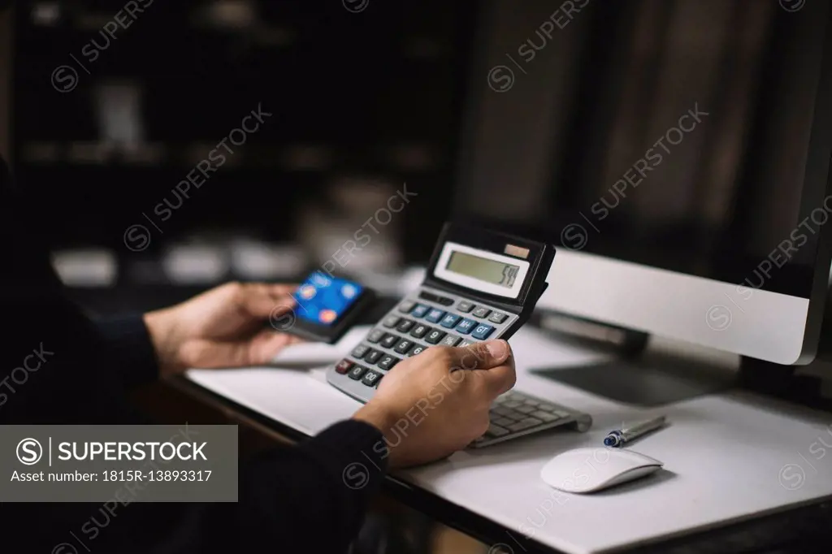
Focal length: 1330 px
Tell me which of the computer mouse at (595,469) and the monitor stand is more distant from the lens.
the monitor stand

